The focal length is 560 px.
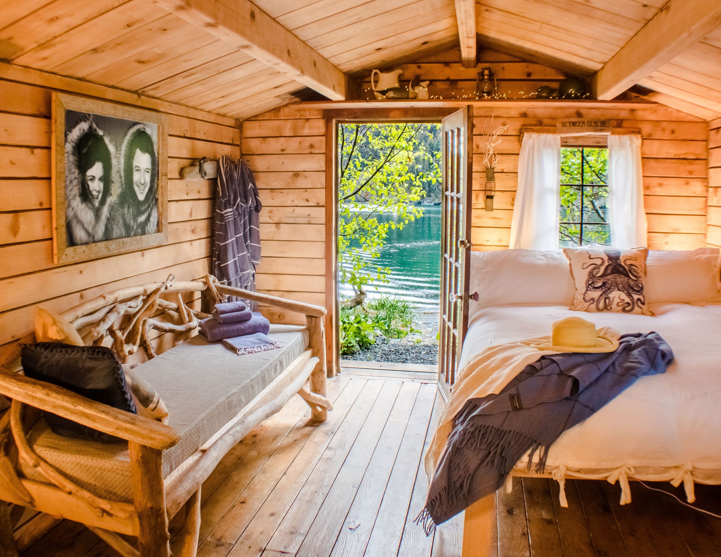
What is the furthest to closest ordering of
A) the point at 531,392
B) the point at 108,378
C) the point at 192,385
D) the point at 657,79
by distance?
the point at 657,79, the point at 192,385, the point at 531,392, the point at 108,378

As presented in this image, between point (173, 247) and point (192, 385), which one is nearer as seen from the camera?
point (192, 385)

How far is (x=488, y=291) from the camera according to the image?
145 inches

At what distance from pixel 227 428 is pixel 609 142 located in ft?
10.5

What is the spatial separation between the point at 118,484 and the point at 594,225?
3.63 metres

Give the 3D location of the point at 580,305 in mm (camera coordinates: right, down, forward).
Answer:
(1367, 169, 3499)

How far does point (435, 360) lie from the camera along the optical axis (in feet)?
17.9

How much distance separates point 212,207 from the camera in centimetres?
397

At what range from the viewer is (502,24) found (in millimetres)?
3460

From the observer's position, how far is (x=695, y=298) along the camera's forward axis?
357 cm

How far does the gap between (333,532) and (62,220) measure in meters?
1.79

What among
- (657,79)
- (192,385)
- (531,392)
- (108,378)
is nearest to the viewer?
(108,378)

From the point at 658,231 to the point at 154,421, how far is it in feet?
12.0

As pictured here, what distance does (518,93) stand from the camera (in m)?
4.04

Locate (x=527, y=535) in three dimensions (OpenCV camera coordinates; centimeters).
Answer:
(71, 110, 240)

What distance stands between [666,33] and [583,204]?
191 centimetres

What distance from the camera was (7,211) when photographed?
2212mm

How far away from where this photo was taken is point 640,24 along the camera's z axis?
269 cm

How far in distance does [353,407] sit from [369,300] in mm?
3280

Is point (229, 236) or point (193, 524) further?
point (229, 236)

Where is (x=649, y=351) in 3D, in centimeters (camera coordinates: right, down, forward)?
(121, 31, 237)

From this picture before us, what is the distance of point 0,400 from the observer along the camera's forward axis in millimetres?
2140
